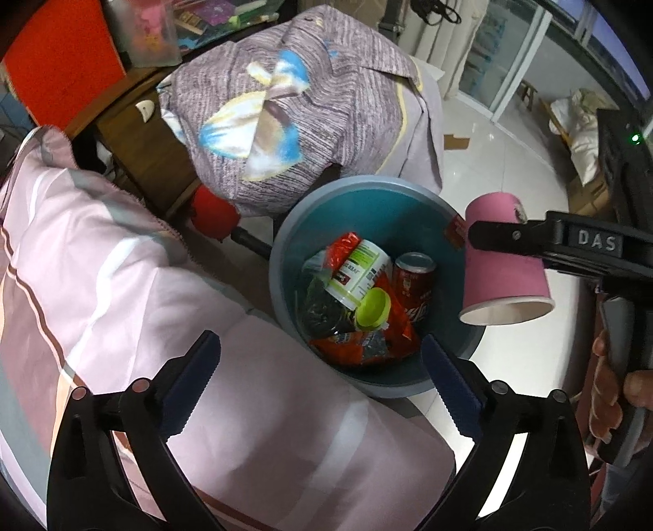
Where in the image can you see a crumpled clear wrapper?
(323, 311)

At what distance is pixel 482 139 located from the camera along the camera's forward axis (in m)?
0.966

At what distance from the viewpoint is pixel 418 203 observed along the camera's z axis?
0.277 m

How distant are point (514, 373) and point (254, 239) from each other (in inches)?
37.07

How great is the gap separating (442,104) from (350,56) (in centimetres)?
118.2

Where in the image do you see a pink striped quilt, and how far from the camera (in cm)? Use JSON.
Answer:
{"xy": [123, 306], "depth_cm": 13.3}

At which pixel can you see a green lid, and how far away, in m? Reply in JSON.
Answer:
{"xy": [373, 310], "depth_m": 0.316}

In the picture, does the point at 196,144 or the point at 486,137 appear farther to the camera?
the point at 486,137

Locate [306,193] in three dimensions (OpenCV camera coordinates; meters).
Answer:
(-0.014, -0.081, 0.275)

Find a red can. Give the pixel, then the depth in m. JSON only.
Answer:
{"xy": [412, 278], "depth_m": 0.299}

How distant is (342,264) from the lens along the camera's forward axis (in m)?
0.337

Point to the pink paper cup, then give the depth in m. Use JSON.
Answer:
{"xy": [502, 266], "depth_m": 0.122}

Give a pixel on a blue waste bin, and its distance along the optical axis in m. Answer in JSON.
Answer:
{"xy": [282, 253], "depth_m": 0.231}

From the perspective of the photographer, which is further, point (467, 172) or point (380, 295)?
point (467, 172)

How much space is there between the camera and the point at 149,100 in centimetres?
31.3

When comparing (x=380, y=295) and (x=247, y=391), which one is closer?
(x=247, y=391)

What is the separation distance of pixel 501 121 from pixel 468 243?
1.663m

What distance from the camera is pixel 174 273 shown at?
0.144 meters

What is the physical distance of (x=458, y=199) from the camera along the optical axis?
799 millimetres

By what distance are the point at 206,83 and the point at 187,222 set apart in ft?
1.947

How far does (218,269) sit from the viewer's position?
27.06 inches

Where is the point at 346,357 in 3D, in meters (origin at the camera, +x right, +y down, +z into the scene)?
(0.031, 0.103, 0.269)

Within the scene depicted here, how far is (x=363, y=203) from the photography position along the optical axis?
0.298 m
